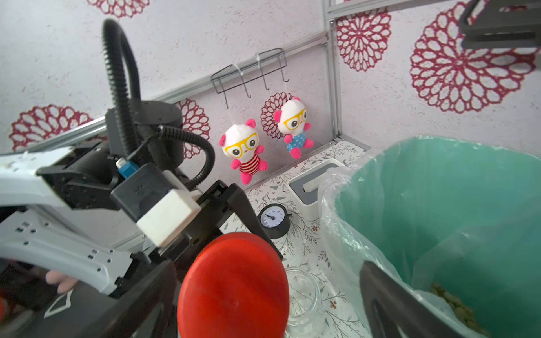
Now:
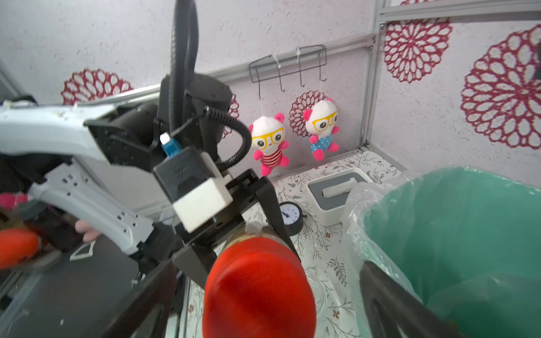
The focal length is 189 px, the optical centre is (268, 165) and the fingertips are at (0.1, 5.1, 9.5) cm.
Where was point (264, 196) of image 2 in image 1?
[236, 203]
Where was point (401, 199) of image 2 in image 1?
[368, 177]
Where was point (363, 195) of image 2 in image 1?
[332, 179]
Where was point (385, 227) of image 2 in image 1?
[358, 207]
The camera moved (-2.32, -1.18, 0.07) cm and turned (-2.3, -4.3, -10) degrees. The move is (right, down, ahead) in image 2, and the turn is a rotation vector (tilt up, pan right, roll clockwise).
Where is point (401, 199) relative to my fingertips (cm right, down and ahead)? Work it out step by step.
In image 1: (368, 177)
Lens distortion: small
Corrected for the turn = (368, 177) rotated by (2.3, 4.3, 10) degrees = (383, 189)
Disparity in x = 383 - 401 = -18 px
Pixels from centre = 383 - 268 = 115 px
Depth = (focal length · move right - pixels from centre · move ahead) / disparity = (189 · (-2.32) - 115 · 0.07) / (-18) = (-438.48 - 8.05) / (-18) = -446.53 / (-18) = 24.8 cm
Right of the camera ≈ 17.5 cm
Down from the camera ≈ 4.2 cm
From the fingertips = (right, down, depth) - fingertips = (17.5, 4.2, 24.8) - (0.1, 5.1, 9.5) = (17.4, -0.9, 15.3) cm
Is that point where the fingertips would close? no
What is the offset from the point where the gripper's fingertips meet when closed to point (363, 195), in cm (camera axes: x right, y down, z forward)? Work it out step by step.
In image 1: (332, 179)
Lens distortion: small
Corrected for the turn = (332, 179) rotated by (2.3, 4.3, 10) degrees = (345, 184)
Disparity in x = 345 - 363 = -18 px
Pixels from centre = 345 - 268 = 77 px
Depth = (focal length · move right - pixels from centre · move ahead) / disparity = (189 · (-2.32) - 77 · 0.07) / (-18) = (-438.48 - 5.39) / (-18) = -443.87 / (-18) = 24.7 cm
Right of the camera ≈ 12.5 cm
Down from the camera ≈ 3.6 cm
From the fingertips = (right, down, depth) - fingertips = (12.5, 3.6, 24.7) - (0.1, 5.1, 9.5) = (12.4, -1.5, 15.2) cm
Is that point where the fingertips would close? no
